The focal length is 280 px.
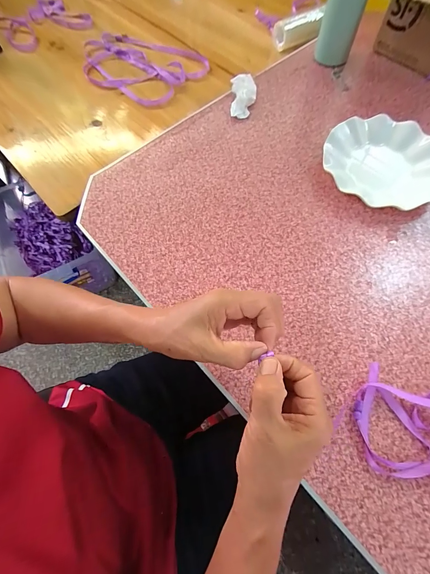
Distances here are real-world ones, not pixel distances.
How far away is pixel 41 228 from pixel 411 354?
119.7 centimetres

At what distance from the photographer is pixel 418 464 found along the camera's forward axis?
0.921 ft

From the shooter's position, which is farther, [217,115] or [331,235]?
[217,115]

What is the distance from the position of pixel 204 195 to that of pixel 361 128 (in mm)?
280

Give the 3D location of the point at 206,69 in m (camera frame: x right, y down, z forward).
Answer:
(-0.018, -0.459, 0.622)

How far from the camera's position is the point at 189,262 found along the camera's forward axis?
39.4 centimetres

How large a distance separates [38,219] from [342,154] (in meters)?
1.064

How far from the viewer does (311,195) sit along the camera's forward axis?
0.441m

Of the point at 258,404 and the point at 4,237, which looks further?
the point at 4,237

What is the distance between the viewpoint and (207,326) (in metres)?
0.244

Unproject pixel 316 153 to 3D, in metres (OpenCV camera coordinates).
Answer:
(0.167, -0.217, 0.475)

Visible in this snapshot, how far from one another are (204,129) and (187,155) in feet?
0.223

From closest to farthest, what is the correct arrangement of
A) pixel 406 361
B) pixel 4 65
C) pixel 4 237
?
pixel 406 361 → pixel 4 65 → pixel 4 237

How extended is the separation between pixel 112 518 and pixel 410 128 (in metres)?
0.676

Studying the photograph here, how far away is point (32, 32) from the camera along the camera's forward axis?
2.274 feet

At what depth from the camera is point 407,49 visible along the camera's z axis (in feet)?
1.769

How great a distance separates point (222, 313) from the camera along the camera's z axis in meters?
0.244

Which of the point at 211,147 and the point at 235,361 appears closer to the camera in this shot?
the point at 235,361

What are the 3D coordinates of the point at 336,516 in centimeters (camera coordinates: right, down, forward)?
(12.0, 22.7, 26.3)

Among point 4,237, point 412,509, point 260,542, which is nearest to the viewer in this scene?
point 260,542

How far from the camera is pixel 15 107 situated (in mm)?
580

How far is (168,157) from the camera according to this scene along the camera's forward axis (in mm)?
484

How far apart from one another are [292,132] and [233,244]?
9.74 inches
